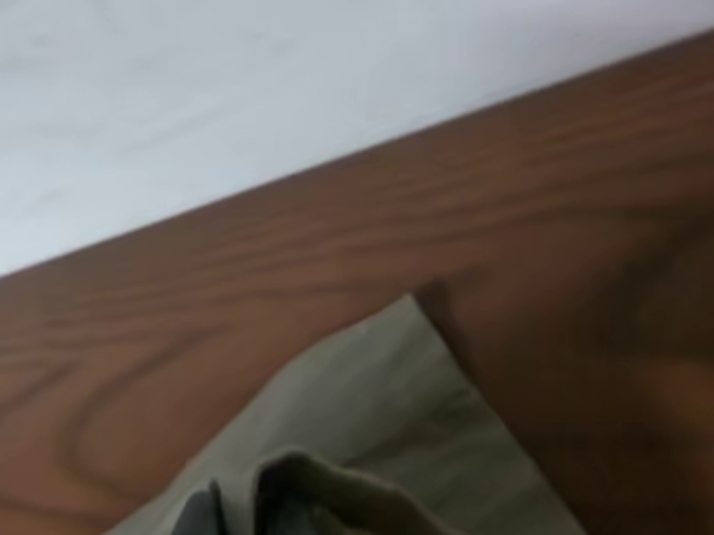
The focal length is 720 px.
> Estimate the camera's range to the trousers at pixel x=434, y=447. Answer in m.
0.234 m.
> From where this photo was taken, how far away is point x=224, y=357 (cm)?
Approximately 29.5 cm.
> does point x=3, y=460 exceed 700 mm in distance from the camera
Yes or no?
no
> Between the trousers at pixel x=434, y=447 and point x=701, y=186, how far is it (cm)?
They're about 11.3 cm apart.
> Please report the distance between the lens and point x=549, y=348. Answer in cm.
The camera is 23.5 cm from point x=549, y=348.
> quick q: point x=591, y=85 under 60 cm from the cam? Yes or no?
yes
